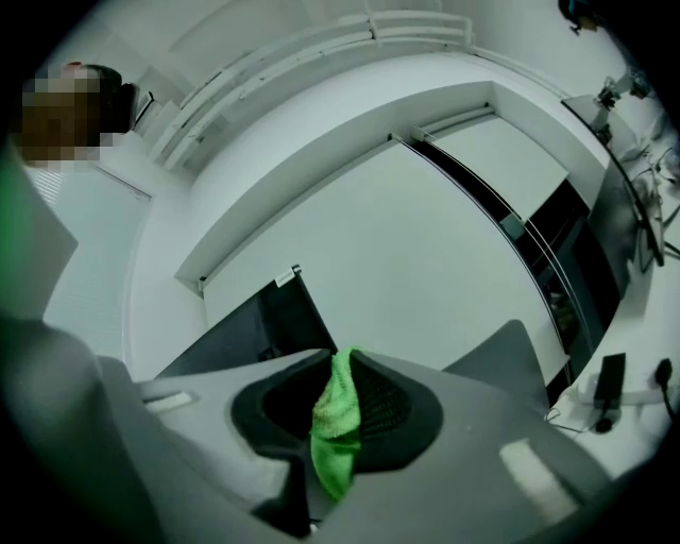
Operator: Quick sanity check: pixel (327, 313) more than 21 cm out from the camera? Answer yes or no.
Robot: Yes
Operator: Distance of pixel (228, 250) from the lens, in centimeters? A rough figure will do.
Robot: 74 cm
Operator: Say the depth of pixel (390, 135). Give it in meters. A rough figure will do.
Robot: 0.61 m
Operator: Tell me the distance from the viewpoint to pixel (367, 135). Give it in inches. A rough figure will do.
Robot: 23 in
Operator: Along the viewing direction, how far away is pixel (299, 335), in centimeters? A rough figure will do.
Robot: 14 cm
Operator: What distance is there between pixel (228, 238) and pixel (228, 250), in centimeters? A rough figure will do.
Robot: 8 cm
